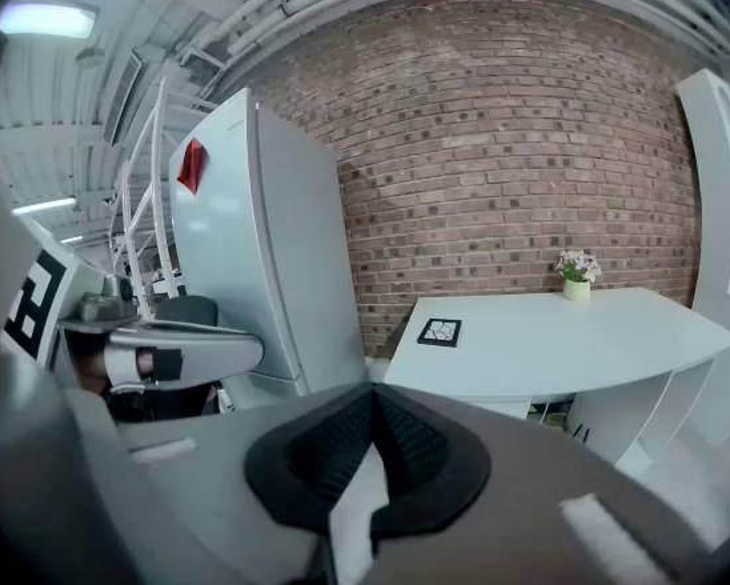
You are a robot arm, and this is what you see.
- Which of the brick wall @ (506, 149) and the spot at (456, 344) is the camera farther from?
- I'd go with the brick wall @ (506, 149).
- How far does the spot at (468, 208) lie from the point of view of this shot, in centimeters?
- It's roughly 75.9 cm from the lens.
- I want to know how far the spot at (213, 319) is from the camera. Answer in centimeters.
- Estimated at 41.8 cm.
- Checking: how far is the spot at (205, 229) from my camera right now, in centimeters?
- The spot at (205, 229) sits about 50.8 cm away.
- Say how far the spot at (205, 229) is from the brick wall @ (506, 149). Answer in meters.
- Around 1.155 m.
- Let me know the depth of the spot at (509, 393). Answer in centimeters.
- I'd say 31.4 cm.
